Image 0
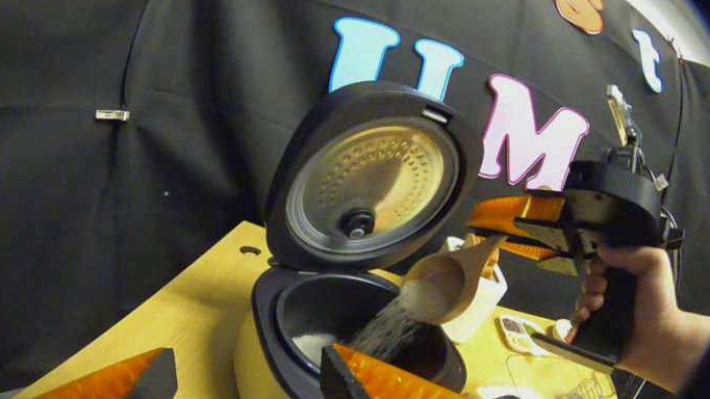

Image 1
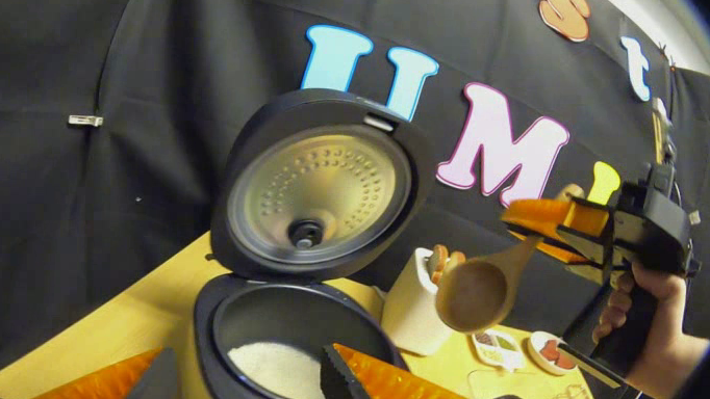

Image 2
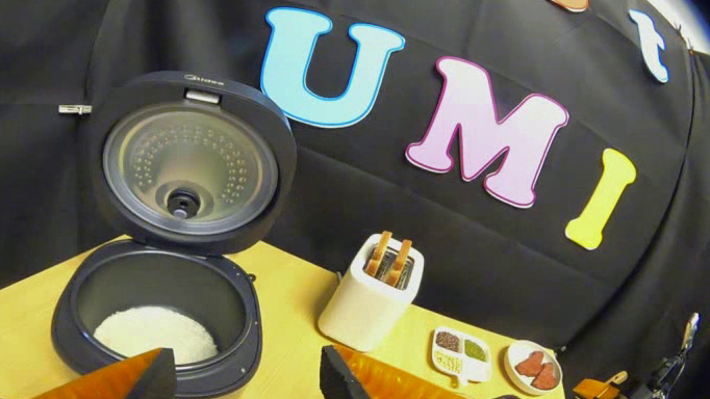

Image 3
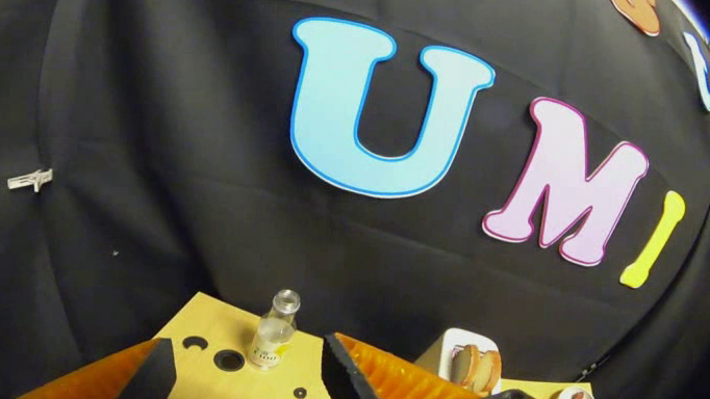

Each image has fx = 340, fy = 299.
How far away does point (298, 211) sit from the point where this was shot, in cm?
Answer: 57.2 centimetres.
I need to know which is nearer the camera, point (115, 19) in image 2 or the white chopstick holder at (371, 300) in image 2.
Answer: The white chopstick holder at (371, 300) in image 2.
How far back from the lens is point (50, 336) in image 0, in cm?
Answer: 57.5 centimetres.
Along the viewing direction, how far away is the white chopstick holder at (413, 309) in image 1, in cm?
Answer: 57.9 centimetres.
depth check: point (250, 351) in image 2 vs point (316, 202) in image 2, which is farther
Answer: Point (316, 202) in image 2.
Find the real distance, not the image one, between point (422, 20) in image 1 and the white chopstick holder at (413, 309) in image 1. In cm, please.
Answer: 74.7 centimetres.
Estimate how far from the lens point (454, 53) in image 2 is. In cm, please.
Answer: 67.8 centimetres.
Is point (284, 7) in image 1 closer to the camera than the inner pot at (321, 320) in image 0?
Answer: No.
